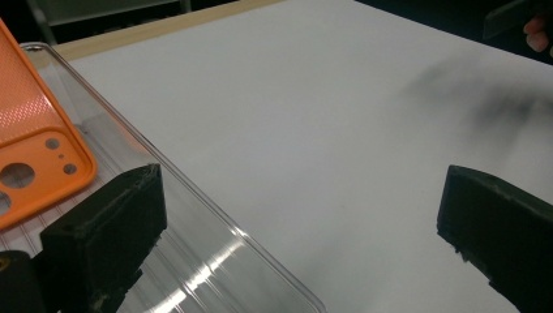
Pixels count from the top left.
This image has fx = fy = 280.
The spot at column 355, row 91 sits 33.0 centimetres from the camera.
The segment joining the spot at column 498, row 240 and the spot at column 48, row 197 has a length of 23.6 centimetres.
The spot at column 309, row 123 is farther from the camera than the spot at column 282, row 208 by 7.2 centimetres.
